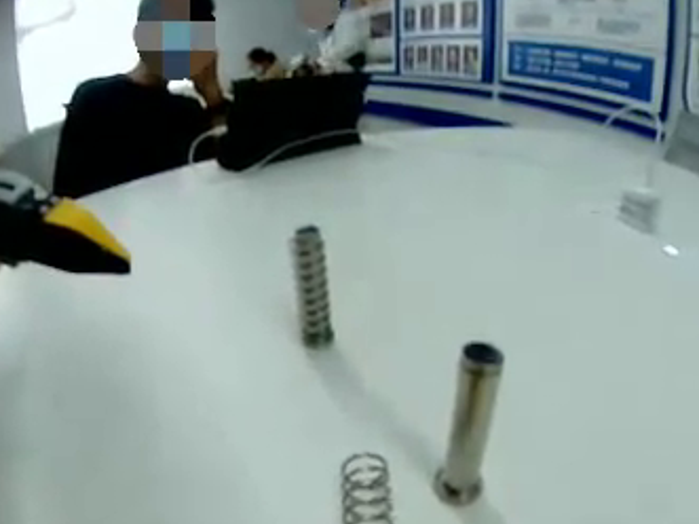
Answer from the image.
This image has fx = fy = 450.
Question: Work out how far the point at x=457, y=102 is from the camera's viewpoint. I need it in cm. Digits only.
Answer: 304.2

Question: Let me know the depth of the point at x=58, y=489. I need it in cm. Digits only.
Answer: 13.3

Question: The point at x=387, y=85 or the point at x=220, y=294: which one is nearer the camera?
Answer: point at x=220, y=294

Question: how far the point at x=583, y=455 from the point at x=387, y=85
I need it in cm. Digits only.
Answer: 401.7

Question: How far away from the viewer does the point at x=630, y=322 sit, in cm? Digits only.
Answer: 22.1

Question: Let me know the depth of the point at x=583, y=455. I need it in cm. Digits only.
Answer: 13.9

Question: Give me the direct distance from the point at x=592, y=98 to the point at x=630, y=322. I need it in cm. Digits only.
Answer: 233.3

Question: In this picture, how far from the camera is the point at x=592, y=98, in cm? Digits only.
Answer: 203.1

